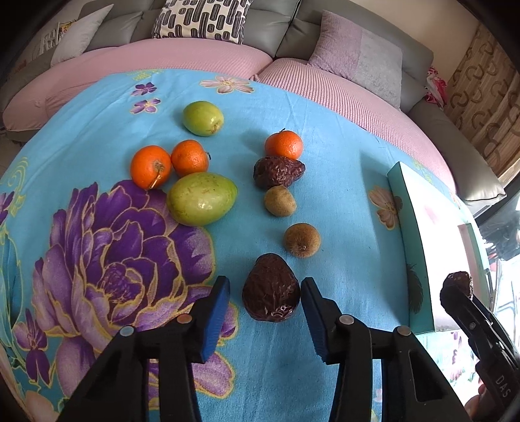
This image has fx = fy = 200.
Which side of the photo is the blue floral cloth at pixel (341, 182) on, right or left?
right
In a camera coordinate system whose z axis points into the scene, would the wrinkled dark date sit at a lower z than the small green fruit at pixel (202, 117)?
yes
If this photo were rotated 90 degrees counterclockwise, would the kiwi be above or below the large green fruit at pixel (202, 199)?
above
If someone looks at a mirrored copy of this photo, which side, left or right, should they search for the blue floral cloth at pixel (341, 182)?
left
